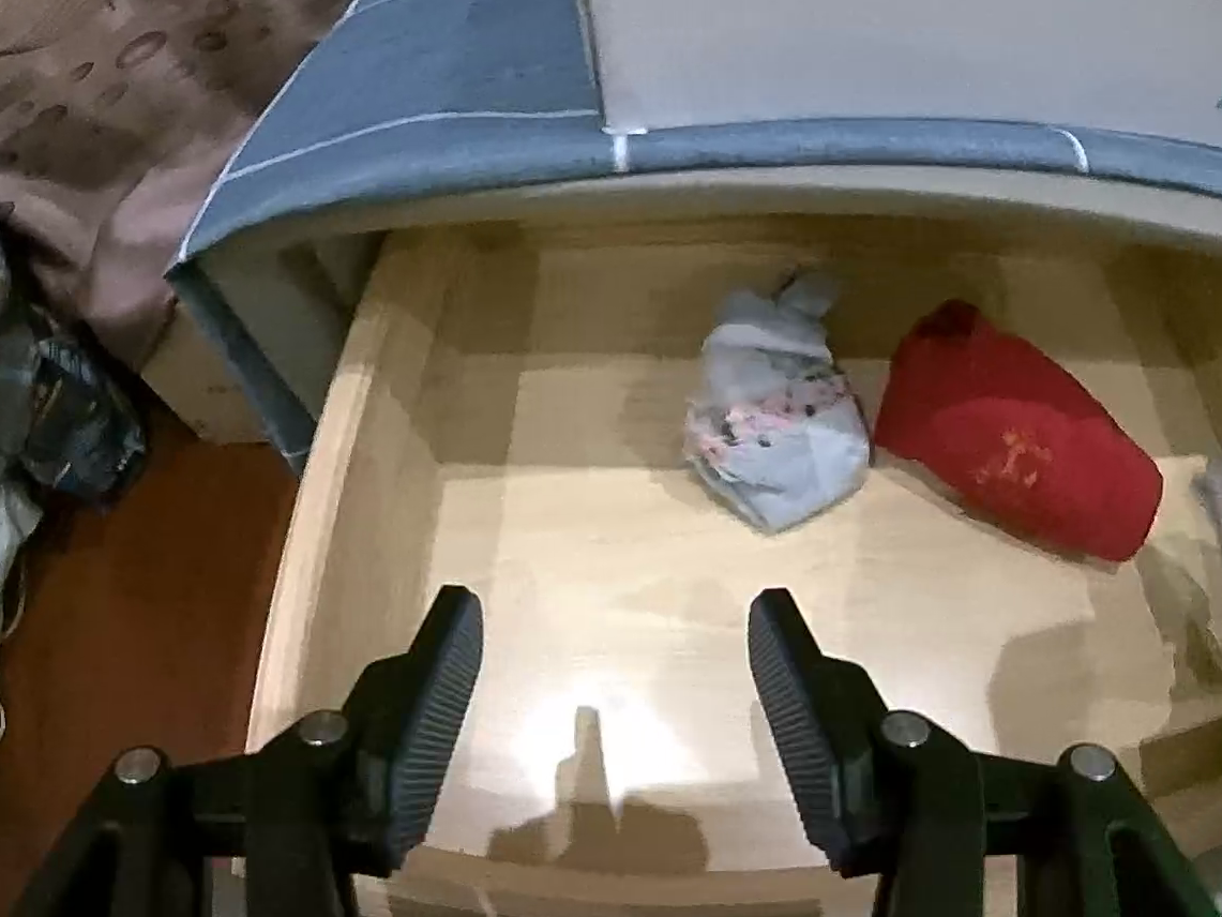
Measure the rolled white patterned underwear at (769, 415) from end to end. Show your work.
True size ~ 9.5 cm
Edge pixels: (737, 291), (798, 524)
Apparent size = sqrt((798 - 737)**2 + (524 - 291)**2) = 241 px
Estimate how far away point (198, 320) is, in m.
0.190
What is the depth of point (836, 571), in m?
0.243
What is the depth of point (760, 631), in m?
0.110
